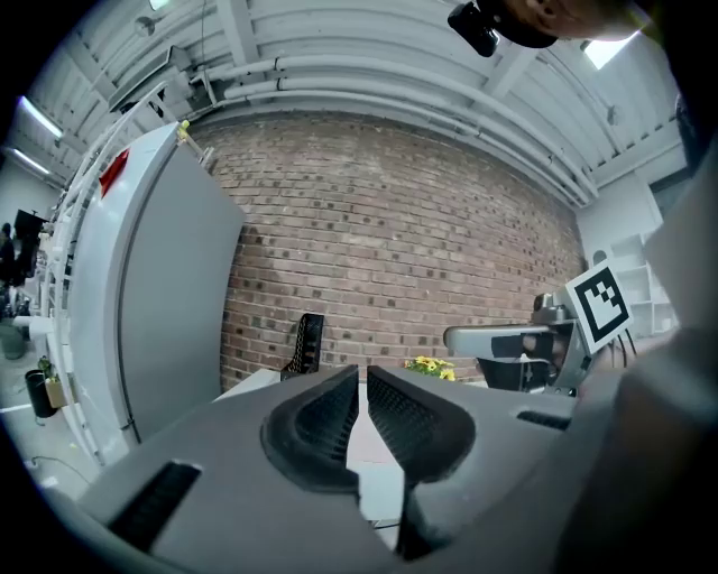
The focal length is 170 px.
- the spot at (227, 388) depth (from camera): 67.0cm
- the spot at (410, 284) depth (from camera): 83.2cm
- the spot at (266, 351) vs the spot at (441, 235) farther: the spot at (441, 235)
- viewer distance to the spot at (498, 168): 104.7cm
